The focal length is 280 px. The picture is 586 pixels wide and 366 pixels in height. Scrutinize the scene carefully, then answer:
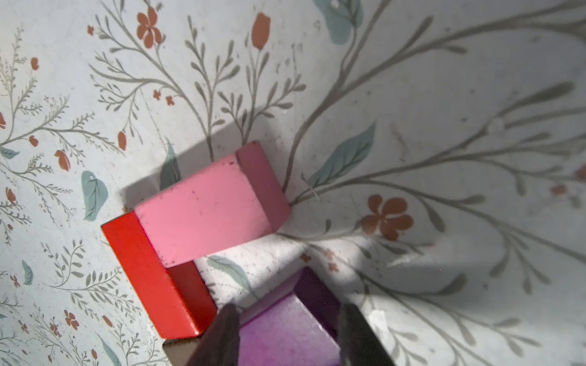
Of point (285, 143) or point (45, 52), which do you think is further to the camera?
point (45, 52)

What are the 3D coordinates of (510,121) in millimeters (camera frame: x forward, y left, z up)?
(72, -56, 15)

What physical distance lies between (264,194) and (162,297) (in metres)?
0.08

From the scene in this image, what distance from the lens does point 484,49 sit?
69 millimetres

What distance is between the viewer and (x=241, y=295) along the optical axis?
134 mm

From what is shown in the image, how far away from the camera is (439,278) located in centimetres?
9.4

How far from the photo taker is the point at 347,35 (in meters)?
0.08

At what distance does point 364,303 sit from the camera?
0.11 m

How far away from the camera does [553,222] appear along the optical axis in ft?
0.25

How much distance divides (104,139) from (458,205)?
0.498 ft

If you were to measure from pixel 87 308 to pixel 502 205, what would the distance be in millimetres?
246

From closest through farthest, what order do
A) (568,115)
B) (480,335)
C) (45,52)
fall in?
(568,115)
(480,335)
(45,52)

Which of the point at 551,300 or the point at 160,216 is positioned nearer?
the point at 551,300

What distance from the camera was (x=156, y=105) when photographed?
0.12m

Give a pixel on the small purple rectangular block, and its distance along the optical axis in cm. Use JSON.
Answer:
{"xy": [285, 351], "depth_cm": 11.2}

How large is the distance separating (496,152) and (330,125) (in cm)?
4.6

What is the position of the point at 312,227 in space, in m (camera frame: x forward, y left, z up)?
(0.106, -0.007, -0.015)

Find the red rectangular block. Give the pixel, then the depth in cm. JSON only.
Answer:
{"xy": [150, 274], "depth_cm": 13.1}

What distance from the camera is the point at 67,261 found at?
19.0 cm
